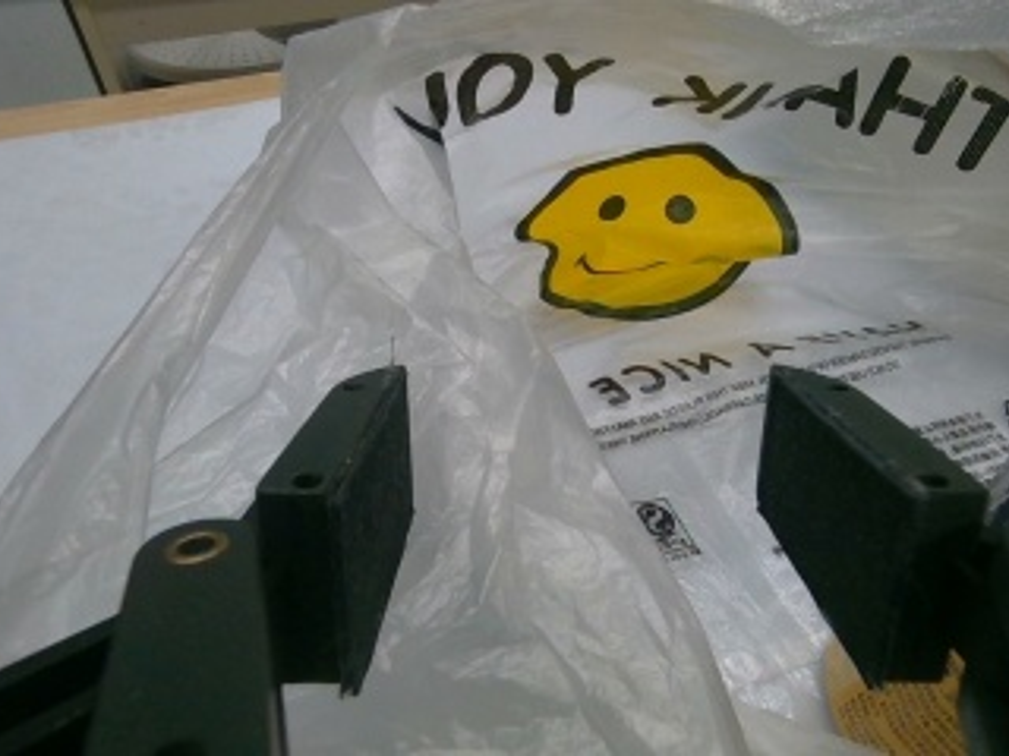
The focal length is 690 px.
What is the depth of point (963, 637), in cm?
6.9
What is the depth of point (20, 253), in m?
0.290
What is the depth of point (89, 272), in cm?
28.2
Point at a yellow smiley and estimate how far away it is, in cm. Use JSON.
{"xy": [654, 225], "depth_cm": 26.4}
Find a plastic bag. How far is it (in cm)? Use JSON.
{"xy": [556, 647], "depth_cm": 17.2}
